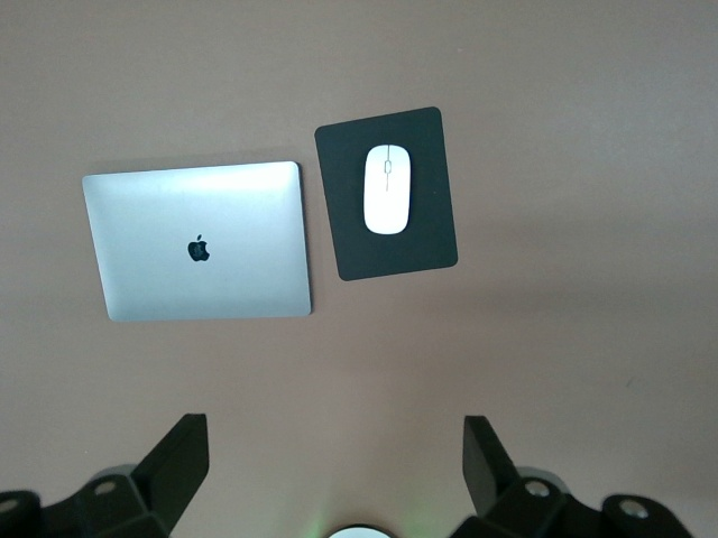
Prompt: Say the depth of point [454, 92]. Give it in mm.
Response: 542 millimeters

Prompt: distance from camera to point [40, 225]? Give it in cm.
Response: 61.8 centimeters

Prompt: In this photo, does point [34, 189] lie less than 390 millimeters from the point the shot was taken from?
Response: No

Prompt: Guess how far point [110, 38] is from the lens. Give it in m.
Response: 0.555 meters

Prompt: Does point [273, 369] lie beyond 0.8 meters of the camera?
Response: No

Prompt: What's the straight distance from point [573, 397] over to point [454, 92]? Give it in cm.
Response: 45.4 centimeters

